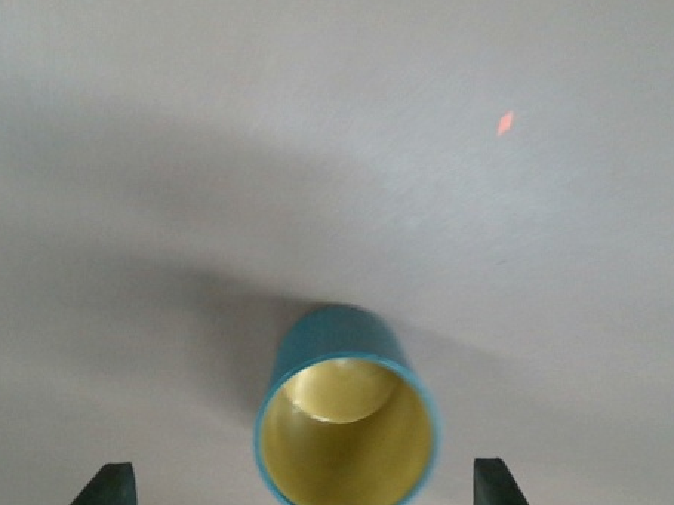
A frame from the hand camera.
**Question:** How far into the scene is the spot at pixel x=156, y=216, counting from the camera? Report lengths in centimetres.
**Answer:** 32.1 centimetres.

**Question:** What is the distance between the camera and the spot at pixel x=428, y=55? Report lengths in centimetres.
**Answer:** 31.1 centimetres.

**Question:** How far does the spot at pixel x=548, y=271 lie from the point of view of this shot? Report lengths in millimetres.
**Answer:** 329 millimetres.

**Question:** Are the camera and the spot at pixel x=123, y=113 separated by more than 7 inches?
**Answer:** Yes.

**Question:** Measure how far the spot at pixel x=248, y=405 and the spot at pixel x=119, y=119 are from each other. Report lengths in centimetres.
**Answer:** 17.7 centimetres.

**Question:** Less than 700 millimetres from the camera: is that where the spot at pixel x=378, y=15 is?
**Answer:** Yes.

